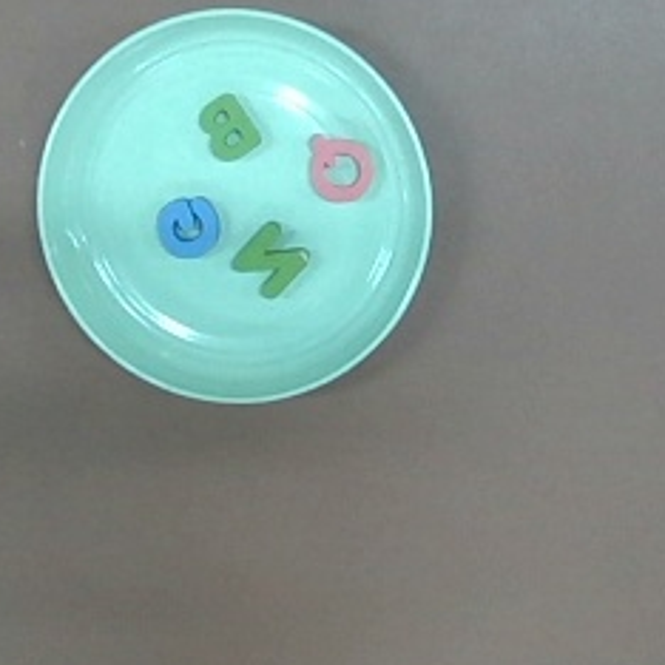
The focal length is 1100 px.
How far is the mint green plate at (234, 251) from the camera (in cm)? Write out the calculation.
Physical size: about 19.6 cm
Edge pixels: (94, 67), (373, 346)
Apparent size = sqrt((373 - 94)^2 + (346 - 67)^2) = 395 px
Distance from the camera = focal length * physical size / apparent size = 1100 * 19.6 / 395 = 54.6 cm
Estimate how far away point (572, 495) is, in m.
0.60
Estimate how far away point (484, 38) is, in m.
0.56
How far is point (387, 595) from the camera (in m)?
0.61
